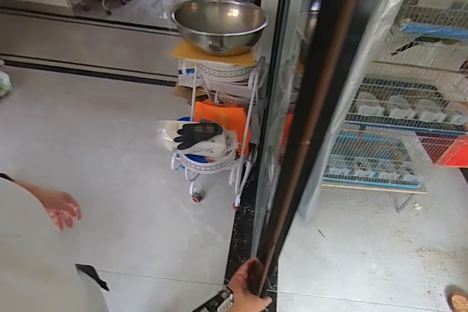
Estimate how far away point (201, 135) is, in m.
1.04
